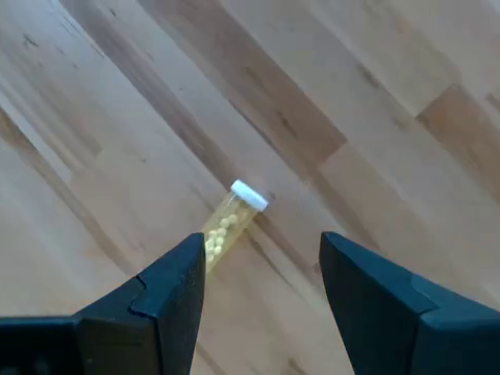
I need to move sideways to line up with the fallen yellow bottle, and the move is 17 mm to the left.
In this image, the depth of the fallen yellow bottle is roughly 240 mm.
